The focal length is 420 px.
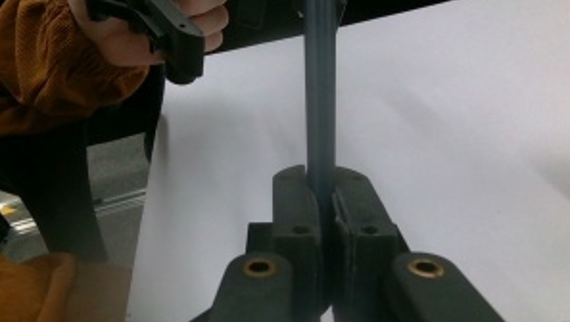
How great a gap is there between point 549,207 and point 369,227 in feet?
0.749

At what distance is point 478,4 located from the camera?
21.28 inches

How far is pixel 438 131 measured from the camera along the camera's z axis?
13.21 inches

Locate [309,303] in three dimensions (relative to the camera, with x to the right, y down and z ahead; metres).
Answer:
(0.005, 0.026, 0.076)

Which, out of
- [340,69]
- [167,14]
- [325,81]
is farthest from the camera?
[340,69]

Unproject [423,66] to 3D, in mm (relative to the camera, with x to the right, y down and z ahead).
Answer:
(142, -97, 431)

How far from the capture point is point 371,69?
44.7cm

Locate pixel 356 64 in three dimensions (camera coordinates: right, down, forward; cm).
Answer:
(7.8, -10.6, 46.3)

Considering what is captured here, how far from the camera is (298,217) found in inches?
3.25

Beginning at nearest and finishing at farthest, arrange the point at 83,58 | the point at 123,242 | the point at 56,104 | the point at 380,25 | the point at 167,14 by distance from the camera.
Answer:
the point at 167,14, the point at 83,58, the point at 56,104, the point at 380,25, the point at 123,242

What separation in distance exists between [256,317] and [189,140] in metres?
0.353

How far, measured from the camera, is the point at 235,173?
340mm

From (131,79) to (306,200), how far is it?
0.990ft

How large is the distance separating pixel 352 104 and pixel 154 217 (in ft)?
0.675

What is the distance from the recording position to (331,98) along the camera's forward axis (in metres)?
0.090

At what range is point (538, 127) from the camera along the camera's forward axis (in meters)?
0.317

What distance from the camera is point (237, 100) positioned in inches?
17.52

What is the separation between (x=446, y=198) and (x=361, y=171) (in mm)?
64

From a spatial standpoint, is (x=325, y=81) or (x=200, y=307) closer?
(x=325, y=81)

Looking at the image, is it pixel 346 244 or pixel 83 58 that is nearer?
pixel 346 244

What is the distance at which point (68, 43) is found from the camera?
1.022 ft

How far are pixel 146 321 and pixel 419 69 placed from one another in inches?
13.48

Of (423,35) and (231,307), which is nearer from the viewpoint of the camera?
(231,307)
